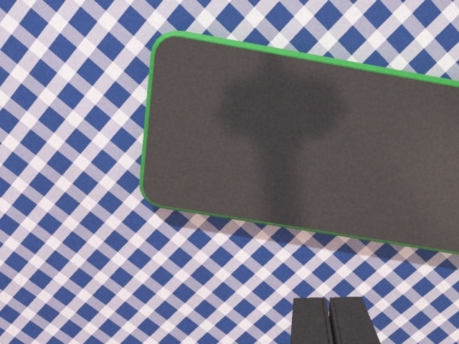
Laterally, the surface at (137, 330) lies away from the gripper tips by 8 centimetres left.
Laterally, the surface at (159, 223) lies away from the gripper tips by 7 centimetres left.
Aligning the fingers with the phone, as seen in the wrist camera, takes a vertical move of 2 centimetres up.
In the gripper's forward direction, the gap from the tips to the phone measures 9 centimetres.
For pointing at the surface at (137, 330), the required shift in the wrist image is down.
